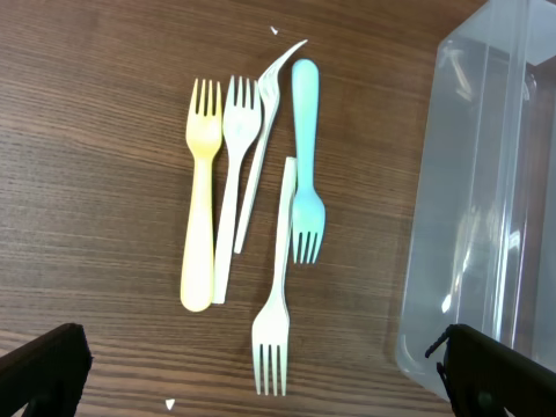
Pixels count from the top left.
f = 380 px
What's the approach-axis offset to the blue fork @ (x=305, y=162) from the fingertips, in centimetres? 20.2 cm
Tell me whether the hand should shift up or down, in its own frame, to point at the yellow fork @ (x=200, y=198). down
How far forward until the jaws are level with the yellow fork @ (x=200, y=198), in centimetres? 16.7 cm
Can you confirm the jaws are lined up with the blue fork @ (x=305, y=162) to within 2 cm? no
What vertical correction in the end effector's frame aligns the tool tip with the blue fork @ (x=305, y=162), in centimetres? down: 2.2 cm
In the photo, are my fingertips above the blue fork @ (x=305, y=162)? no
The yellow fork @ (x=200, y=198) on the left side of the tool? yes
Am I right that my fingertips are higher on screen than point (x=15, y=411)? yes
